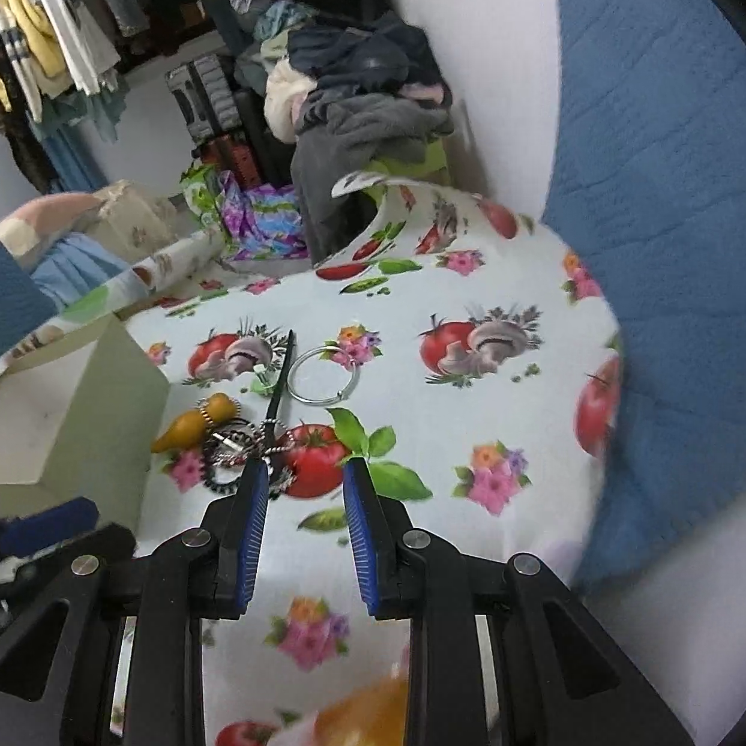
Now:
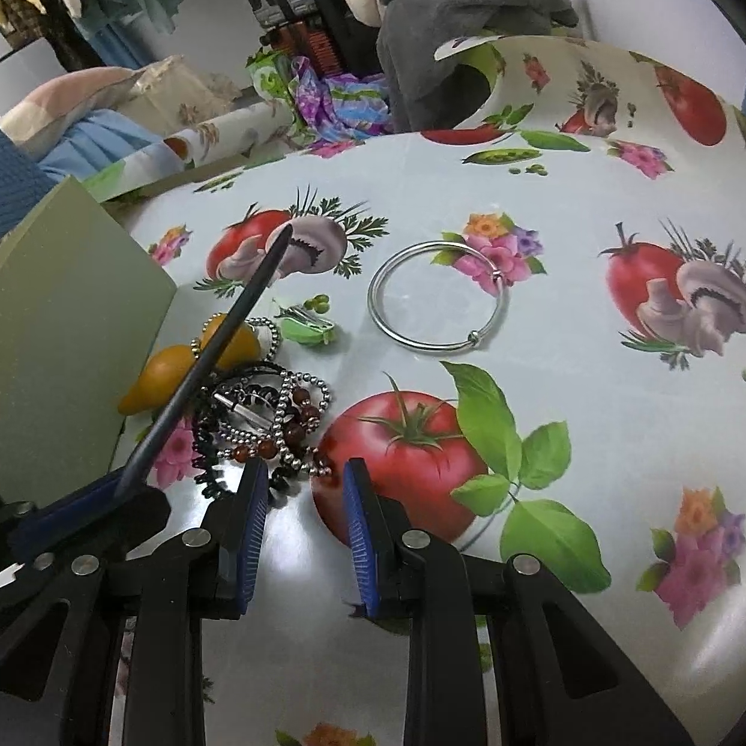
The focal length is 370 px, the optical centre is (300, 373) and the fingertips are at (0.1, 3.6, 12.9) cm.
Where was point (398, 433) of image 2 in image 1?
[306, 443]
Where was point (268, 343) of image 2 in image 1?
[237, 407]
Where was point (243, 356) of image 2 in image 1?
[226, 414]
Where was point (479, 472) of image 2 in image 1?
[347, 454]
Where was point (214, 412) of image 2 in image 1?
[212, 446]
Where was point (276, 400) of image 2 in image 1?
[245, 437]
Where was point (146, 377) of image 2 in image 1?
[173, 429]
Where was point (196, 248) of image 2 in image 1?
[178, 358]
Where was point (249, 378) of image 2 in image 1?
[230, 426]
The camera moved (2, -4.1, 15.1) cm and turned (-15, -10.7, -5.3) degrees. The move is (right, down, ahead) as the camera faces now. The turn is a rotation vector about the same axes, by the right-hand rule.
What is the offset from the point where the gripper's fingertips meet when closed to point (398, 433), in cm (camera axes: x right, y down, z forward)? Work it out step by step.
Same point in image 1: (306, 443)
Lens distortion: small
With the camera's turn undone = (306, 443) rotated by (15, 10.7, 5.3) degrees = (374, 349)
Disparity in y = 349 − 433 = -84 px
Pixels from centre = 349 − 373 = -24 px
Depth = (focal length × move down − pixels from centre × move ahead) ÷ disparity = (370 × (-4.1) − (-24) × 15.1) ÷ (-84) = (-1517 − (-362.4)) ÷ (-84) = -1154.6 ÷ (-84) = 13.7 cm
Right of the camera ≈ 3.8 cm
Down from the camera ≈ 2.3 cm
Offset = (right, down, depth) − fingertips = (3.8, 2.3, 13.7) − (0.1, 3.6, 12.9) = (3.7, -1.3, 0.8) cm
Would the fingertips close on that exact spot? maybe
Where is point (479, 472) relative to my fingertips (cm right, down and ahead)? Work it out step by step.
Same point in image 1: (347, 454)
Lens distortion: noticeable, but triangulation still works here
With the camera's turn undone = (347, 454) rotated by (15, 10.7, 5.3) degrees = (415, 364)
Disparity in y = 364 − 472 = -108 px
Pixels from centre = 364 − 373 = -9 px
Depth = (focal length × move down − pixels from centre × move ahead) ÷ disparity = (370 × (-4.1) − (-9) × 15.1) ÷ (-108) = (-1517 − (-135.9)) ÷ (-108) = -1381.1 ÷ (-108) = 12.8 cm
Right of the camera ≈ 6.9 cm
Down from the camera ≈ 3.8 cm
Offset = (right, down, depth) − fingertips = (6.9, 3.8, 12.8) − (0.1, 3.6, 12.9) = (6.8, 0.2, -0.1) cm
Would the fingertips close on that exact spot? no
